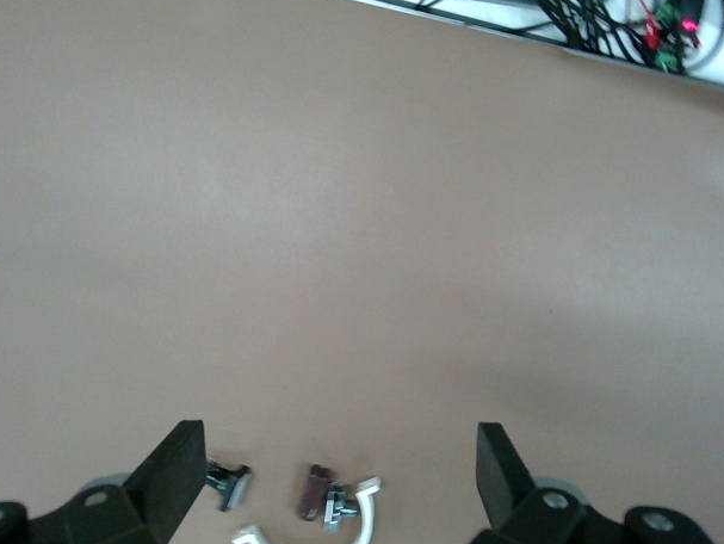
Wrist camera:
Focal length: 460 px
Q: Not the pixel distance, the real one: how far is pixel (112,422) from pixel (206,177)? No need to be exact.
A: ~34 cm
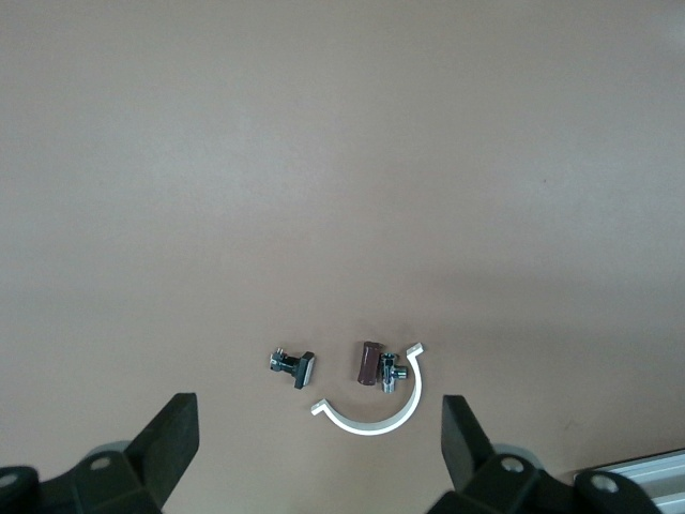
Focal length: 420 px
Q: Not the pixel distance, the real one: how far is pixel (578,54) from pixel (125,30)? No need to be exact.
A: ~66 cm
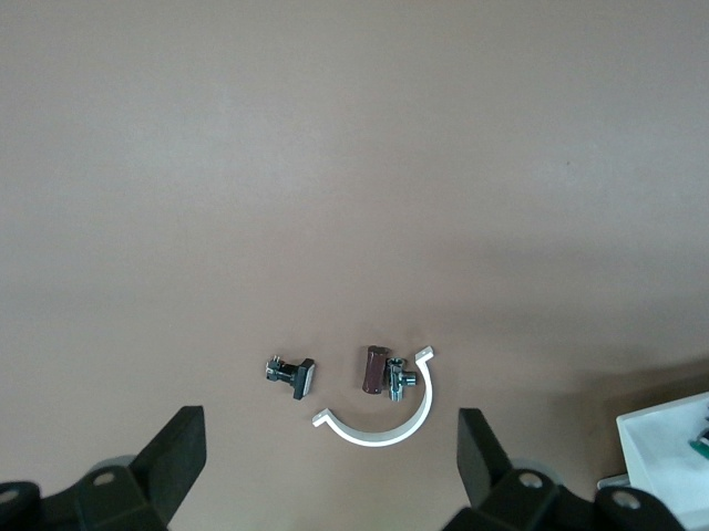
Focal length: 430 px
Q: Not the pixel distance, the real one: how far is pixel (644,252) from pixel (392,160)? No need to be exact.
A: ~36 cm
